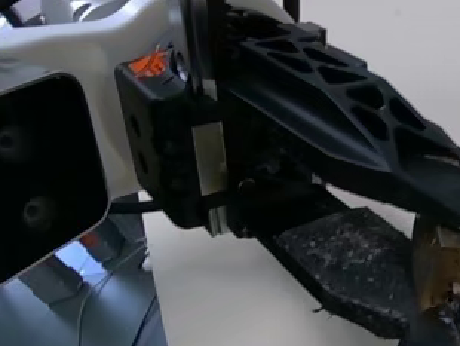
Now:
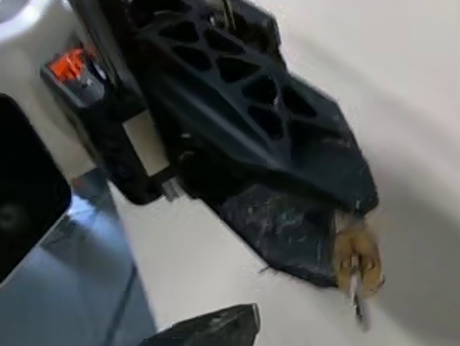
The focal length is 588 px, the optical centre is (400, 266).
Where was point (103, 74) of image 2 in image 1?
[184, 77]
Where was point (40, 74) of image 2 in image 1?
[114, 73]
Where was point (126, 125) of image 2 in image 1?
[195, 131]
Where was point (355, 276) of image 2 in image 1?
moved
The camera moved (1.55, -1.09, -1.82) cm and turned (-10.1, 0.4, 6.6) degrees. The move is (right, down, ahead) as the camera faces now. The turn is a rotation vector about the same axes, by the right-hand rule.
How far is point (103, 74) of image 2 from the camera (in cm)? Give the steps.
In image 1: (184, 77)
Lens distortion: small
Without the rotation = (184, 77) rotated by (10.1, -0.4, -6.6) degrees = (135, -17)
Shift in y = -17 − 74 = -91 px
Pixels from centre = -17 − 266 = -283 px
Depth = (focal length × move down − pixels from centre × move ahead) ÷ shift = (588 × (-1.09) − (-283) × (-1.82)) ÷ (-91) = (-640.92 − 515.06) ÷ (-91) = -1155.98 ÷ (-91) = 12.7 cm
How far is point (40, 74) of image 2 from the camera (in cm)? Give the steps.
In image 1: (114, 73)
Lens distortion: too large to triangulate
Estimated depth ≈ 14.5 cm
